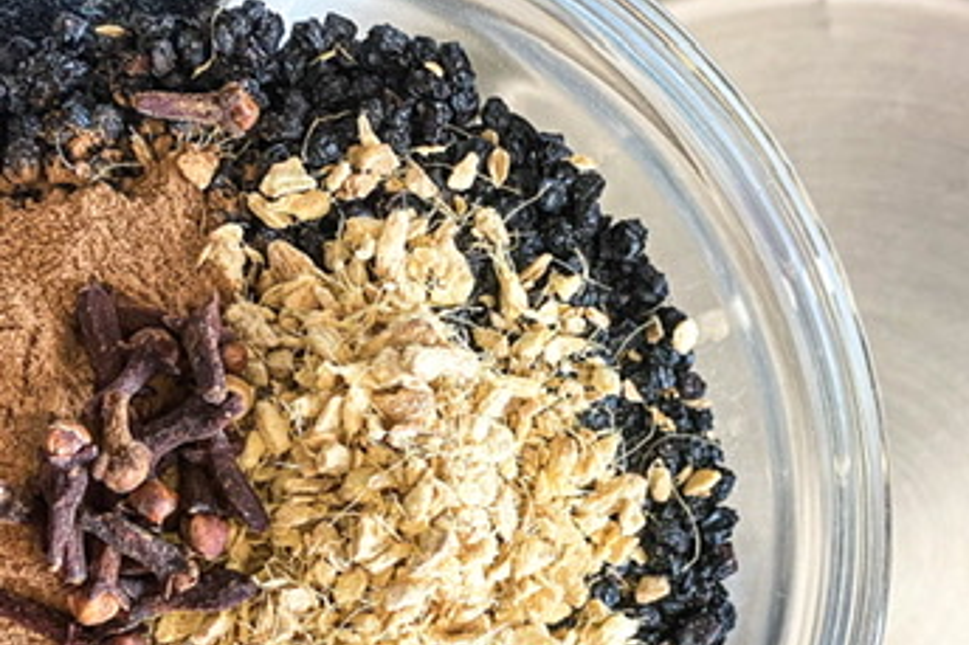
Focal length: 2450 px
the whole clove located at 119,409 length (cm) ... 1.7
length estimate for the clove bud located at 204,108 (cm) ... 1.4
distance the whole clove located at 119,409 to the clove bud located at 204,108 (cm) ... 3.6
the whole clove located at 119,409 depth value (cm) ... 25.7
